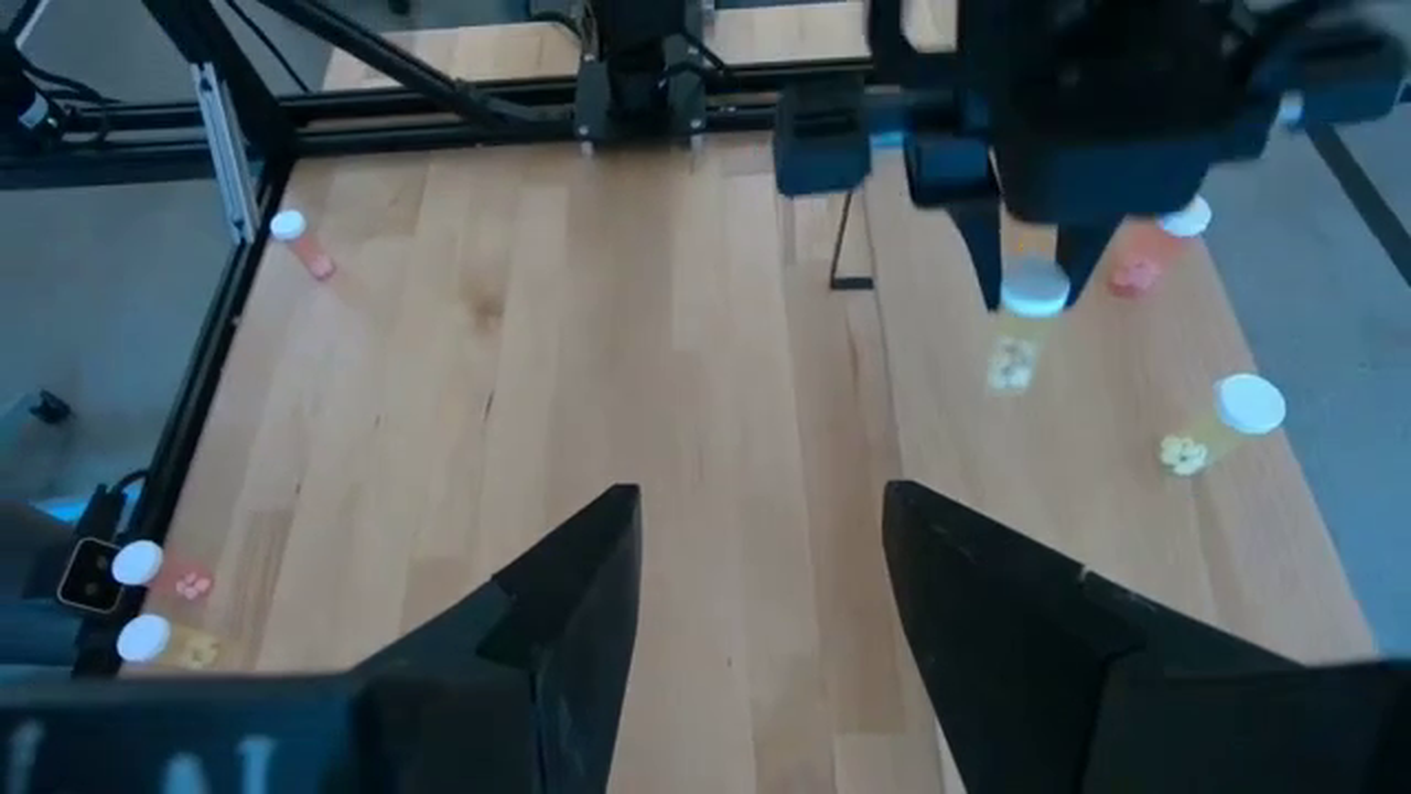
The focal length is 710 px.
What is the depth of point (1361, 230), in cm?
157.0
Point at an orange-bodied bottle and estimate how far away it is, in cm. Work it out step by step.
Location: (287, 223)
Opposite edges: (277, 214), (334, 272)
Apparent span = sqrt((334 - 277)^2 + (272 - 214)^2) = 81 px
Actual span: about 6.8 cm
Depth = focal length * actual span / apparent span = 710 * 6.8 / 81 = 59.6 cm
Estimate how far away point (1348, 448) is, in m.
1.318
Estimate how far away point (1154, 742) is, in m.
0.050
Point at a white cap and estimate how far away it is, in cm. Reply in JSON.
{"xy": [1251, 406], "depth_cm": 29.6}
